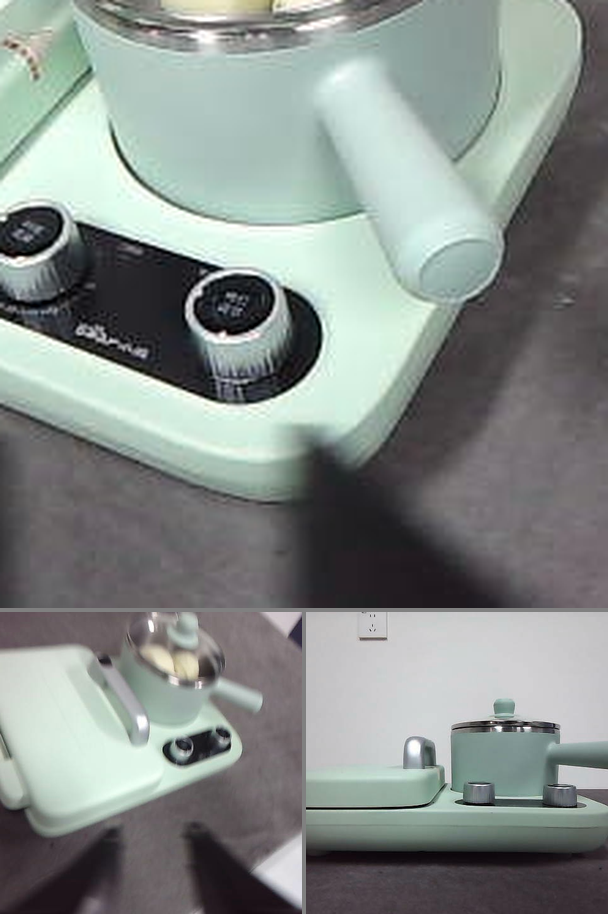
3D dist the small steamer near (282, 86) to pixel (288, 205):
5.5 centimetres
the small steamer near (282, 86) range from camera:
39.0 centimetres
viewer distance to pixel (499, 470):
43.1 centimetres
